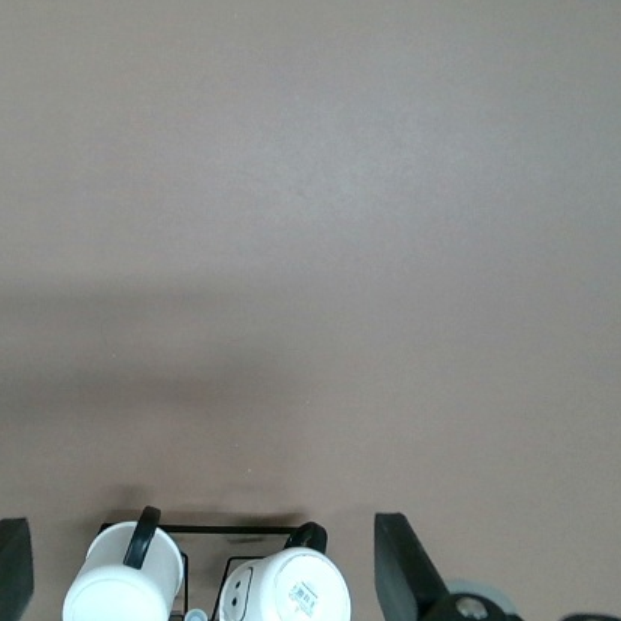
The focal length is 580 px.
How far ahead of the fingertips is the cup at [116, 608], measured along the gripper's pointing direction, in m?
0.297 metres
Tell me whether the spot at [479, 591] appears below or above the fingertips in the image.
Below
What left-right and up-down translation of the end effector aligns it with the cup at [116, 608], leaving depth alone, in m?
Left: 0.092 metres, then down: 0.223 metres
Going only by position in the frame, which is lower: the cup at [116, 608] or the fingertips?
The cup at [116, 608]
